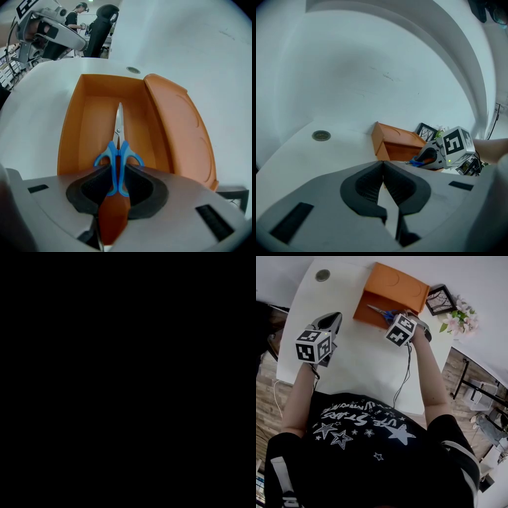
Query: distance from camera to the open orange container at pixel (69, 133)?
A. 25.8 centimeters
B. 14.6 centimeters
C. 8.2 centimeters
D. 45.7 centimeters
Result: C. 8.2 centimeters
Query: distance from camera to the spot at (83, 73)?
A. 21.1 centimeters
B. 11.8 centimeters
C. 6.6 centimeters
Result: A. 21.1 centimeters
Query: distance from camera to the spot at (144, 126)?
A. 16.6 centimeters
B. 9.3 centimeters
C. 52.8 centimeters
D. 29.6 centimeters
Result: A. 16.6 centimeters
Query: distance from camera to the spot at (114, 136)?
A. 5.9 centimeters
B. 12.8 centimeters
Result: B. 12.8 centimeters
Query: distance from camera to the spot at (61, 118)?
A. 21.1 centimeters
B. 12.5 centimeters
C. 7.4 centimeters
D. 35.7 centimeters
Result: B. 12.5 centimeters
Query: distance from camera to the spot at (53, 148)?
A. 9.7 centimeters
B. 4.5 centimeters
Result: A. 9.7 centimeters
